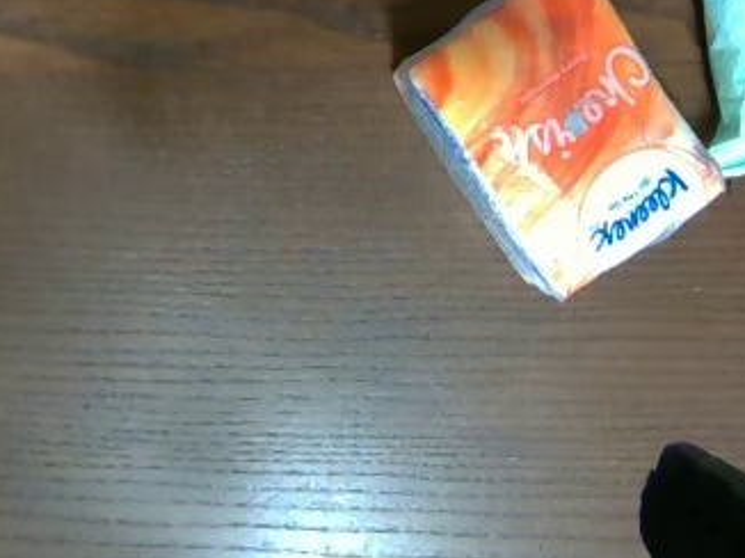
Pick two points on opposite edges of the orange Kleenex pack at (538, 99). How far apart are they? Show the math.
Actual size ≈ 7.2 cm
Opposite edges: (479, 7), (635, 250)
Size in pixels = √((635 − 479)² + (250 − 7)²) = 289 px
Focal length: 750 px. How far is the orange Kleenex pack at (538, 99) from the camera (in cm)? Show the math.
Distance from the camera = focal length × actual size ÷ size in pixels = 750 × 7.2 ÷ 289 = 18.7 cm
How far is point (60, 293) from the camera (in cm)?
21.5
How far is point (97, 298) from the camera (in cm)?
21.5
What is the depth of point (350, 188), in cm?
21.2
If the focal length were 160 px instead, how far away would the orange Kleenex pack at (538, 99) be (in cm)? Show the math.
Distance from the camera = focal length × actual size ÷ size in pixels = 160 × 7.2 ÷ 289 = 4.0 cm
